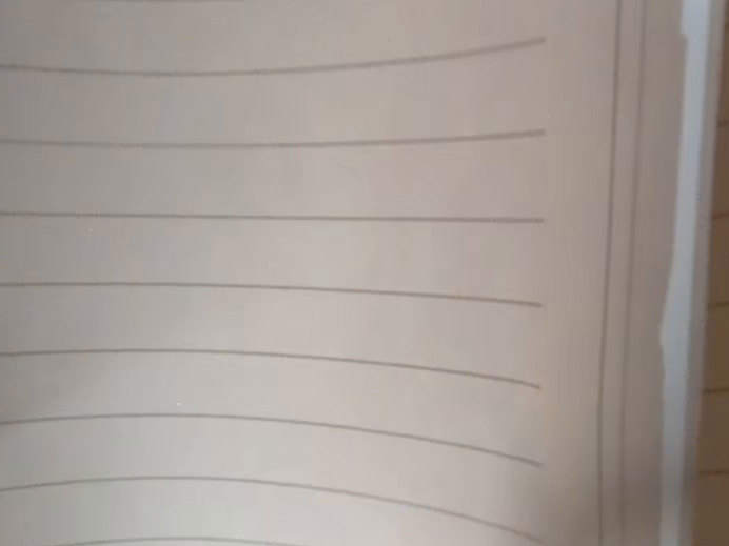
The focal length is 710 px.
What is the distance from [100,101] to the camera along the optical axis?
13.5 cm

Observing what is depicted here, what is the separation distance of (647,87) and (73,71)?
0.311 ft

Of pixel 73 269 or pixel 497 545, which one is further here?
pixel 73 269

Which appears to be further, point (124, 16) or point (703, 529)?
point (124, 16)

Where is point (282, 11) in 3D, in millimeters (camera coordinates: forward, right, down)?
(123, -11, -38)

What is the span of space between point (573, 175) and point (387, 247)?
0.03m

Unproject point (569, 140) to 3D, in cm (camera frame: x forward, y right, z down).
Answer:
(10.3, 3.1, -1.8)

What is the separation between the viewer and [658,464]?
0.326ft

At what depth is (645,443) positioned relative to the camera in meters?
0.10

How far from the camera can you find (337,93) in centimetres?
12.0

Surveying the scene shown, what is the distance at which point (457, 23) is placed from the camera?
0.11 metres

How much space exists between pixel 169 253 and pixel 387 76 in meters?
0.05

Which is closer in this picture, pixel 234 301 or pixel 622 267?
pixel 622 267

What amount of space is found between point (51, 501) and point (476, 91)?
0.10 meters

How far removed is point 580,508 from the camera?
4.17 inches

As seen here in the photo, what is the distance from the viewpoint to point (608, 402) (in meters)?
0.10

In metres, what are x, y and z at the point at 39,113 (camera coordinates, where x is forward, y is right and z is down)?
(0.138, -0.052, -0.024)

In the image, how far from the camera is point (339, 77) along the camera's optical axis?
0.12 metres

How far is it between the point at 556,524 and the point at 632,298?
0.121ft

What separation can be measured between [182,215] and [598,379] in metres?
0.07

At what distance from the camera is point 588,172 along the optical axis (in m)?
0.10
